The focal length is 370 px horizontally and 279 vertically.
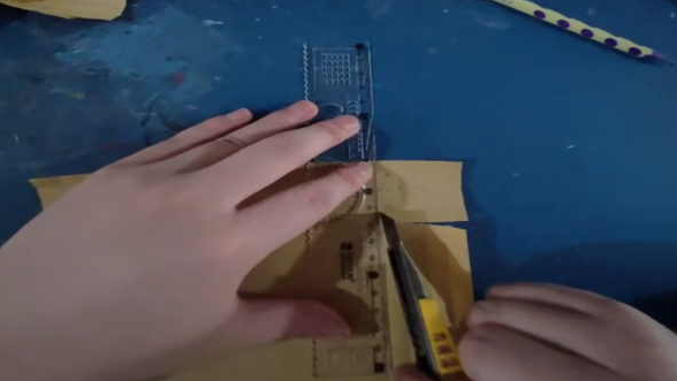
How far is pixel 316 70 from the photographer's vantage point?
0.576 ft

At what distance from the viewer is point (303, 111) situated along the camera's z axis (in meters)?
0.17

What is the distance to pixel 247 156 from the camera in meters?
0.14

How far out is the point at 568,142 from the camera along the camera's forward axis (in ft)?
0.64

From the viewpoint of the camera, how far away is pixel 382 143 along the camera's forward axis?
18.5 centimetres

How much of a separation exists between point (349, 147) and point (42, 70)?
0.16 m

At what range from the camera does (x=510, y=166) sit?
19.3cm

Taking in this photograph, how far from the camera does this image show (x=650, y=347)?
12.7cm

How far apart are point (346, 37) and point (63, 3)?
14.5 centimetres

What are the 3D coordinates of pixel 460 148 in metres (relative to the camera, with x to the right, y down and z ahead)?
(0.063, -0.030, 0.189)

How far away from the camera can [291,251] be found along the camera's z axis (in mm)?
186

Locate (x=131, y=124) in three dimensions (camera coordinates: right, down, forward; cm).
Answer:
(-10.1, -4.3, 17.1)

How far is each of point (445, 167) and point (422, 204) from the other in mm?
26

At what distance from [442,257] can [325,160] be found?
0.08m

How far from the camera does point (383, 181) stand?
0.616 ft

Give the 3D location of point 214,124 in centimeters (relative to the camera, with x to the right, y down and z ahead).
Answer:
(-5.8, -4.1, 16.5)

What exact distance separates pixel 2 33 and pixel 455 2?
0.789ft
